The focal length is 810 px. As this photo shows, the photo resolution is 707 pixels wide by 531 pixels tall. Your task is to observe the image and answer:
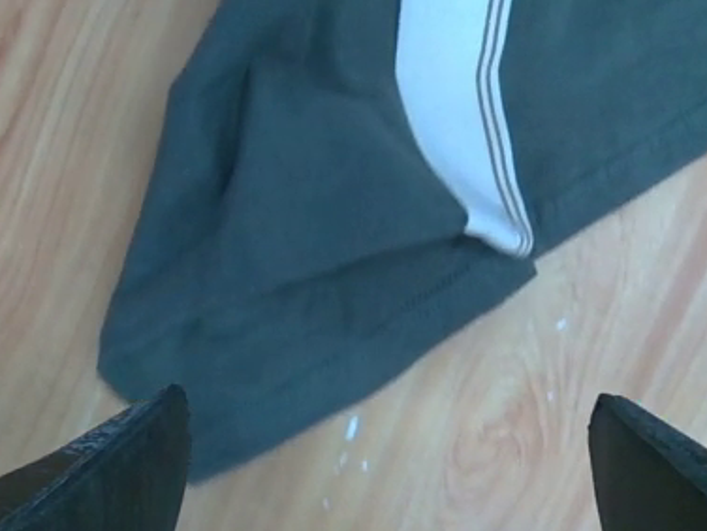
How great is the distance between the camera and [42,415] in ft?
0.873

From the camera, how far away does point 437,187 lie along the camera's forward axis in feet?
0.740

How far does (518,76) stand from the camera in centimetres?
27.4

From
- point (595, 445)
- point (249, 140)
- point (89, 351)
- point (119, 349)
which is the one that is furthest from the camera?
point (89, 351)

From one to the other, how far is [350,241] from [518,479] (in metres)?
0.112

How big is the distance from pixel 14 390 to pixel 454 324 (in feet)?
0.471

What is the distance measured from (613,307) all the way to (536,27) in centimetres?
9.9

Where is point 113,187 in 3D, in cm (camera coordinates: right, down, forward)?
(-7.7, -2.5, 27.0)

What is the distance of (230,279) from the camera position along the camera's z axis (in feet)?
0.714

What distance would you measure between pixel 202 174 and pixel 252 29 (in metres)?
0.042

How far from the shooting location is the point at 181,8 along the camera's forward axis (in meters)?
0.273

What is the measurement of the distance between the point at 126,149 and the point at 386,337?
0.341ft

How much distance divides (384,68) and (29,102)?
117mm

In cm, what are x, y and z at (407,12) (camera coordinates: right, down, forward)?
(1.6, -7.4, 24.5)

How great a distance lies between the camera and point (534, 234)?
0.889 feet

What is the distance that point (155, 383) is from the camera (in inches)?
10.09

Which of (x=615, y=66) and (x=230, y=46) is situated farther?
(x=615, y=66)

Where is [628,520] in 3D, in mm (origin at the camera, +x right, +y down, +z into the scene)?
(42, 39, 121)

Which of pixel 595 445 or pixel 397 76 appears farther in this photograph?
pixel 397 76

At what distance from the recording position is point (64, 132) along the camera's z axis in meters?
0.270

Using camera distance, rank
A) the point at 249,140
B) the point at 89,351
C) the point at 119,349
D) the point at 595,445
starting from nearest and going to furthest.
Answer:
the point at 595,445, the point at 249,140, the point at 119,349, the point at 89,351

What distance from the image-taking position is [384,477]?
270mm
